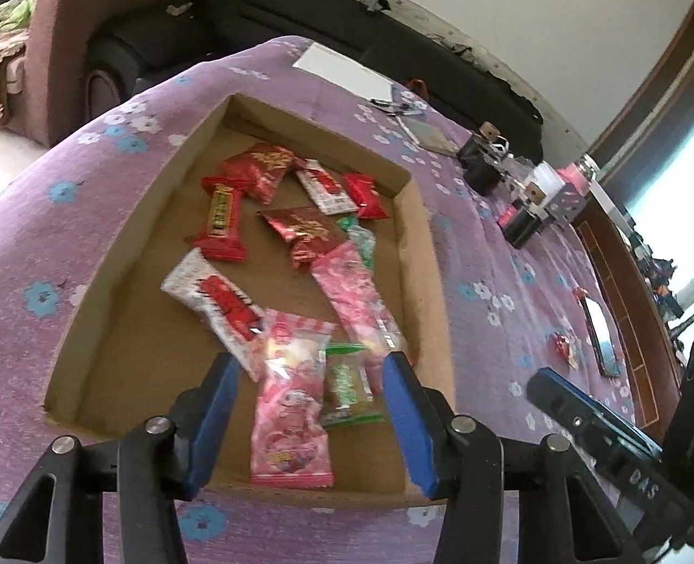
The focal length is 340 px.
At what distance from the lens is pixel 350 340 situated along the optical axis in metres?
0.219

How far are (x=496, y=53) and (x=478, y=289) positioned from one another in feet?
5.510

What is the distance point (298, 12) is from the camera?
1129mm

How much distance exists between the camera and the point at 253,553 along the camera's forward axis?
0.120 m

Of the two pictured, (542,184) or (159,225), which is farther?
(542,184)

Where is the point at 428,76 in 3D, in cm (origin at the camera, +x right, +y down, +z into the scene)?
(40.0, -93.6, 131.7)

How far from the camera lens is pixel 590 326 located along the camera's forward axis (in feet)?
1.599

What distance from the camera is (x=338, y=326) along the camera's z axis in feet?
0.744

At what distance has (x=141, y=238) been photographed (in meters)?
0.172

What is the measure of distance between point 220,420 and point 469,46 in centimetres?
188.2

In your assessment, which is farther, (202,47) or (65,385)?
(202,47)

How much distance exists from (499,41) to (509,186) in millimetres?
1346

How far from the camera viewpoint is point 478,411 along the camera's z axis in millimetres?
255

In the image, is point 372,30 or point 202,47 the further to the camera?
point 372,30

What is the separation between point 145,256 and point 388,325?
0.528ft

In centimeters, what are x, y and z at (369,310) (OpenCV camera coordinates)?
(1.5, 1.9, 21.6)

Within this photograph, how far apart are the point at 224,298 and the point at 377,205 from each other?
0.177 meters

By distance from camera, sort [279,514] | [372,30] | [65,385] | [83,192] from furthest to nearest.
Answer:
[372,30]
[83,192]
[279,514]
[65,385]

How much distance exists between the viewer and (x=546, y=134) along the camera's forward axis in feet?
5.194

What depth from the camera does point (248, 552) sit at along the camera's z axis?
0.119m

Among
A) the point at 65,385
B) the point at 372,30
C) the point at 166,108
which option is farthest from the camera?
the point at 372,30

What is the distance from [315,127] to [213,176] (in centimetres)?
12.6

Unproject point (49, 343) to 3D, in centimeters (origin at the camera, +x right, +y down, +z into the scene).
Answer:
(-15.0, 3.3, 12.0)
